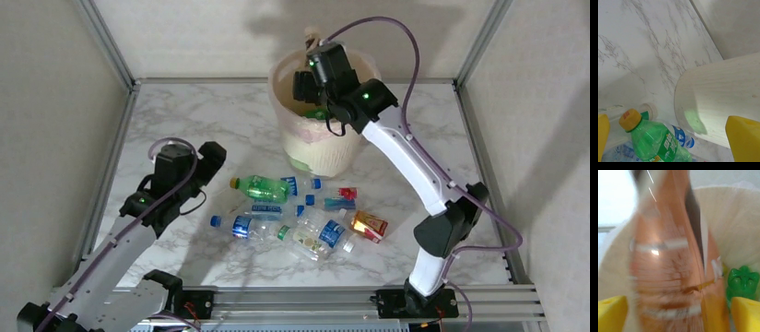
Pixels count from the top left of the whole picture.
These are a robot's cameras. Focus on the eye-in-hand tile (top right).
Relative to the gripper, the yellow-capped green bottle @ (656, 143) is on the left.
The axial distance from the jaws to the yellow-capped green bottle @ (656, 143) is 5 cm.
